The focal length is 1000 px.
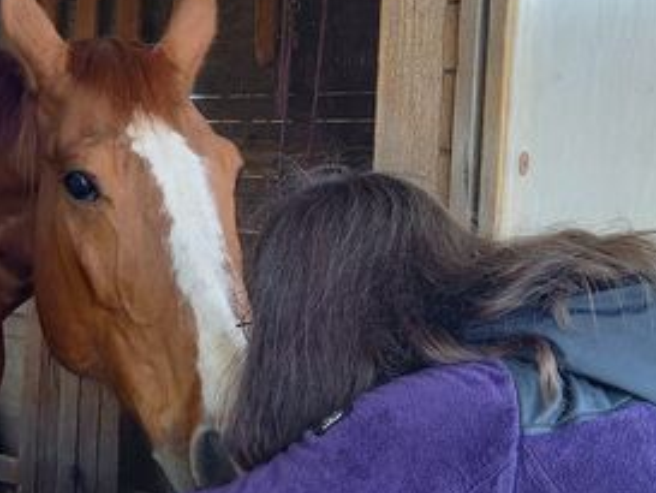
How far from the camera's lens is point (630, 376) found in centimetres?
96

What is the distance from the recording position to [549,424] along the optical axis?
93cm

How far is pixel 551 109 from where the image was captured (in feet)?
5.69

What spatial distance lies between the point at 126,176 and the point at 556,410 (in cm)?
76

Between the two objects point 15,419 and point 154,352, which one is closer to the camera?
point 154,352

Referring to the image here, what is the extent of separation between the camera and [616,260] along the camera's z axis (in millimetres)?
1082

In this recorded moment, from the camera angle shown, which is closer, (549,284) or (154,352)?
(549,284)

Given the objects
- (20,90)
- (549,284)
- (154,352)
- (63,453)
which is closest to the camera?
(549,284)

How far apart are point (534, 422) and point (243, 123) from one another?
3552mm

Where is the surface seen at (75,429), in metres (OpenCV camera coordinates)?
(-1.00, 0.73, 3.90)

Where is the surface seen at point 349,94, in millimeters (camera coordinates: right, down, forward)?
(79, -609, 4089)

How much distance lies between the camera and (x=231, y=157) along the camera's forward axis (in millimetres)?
1590

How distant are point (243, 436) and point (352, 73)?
318 cm

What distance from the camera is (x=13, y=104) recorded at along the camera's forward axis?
5.82 ft

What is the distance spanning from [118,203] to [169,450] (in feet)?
1.19

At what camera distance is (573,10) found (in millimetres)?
1768

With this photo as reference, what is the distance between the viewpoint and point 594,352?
959 mm

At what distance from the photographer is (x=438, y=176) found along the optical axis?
5.22ft

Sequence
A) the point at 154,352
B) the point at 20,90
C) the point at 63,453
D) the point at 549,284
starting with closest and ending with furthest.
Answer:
the point at 549,284, the point at 154,352, the point at 20,90, the point at 63,453

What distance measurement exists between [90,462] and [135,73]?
8.61 ft

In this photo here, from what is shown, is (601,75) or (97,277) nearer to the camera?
(97,277)

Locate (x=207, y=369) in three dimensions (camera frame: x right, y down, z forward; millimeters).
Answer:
(-162, 165, 1342)

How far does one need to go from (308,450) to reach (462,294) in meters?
0.24
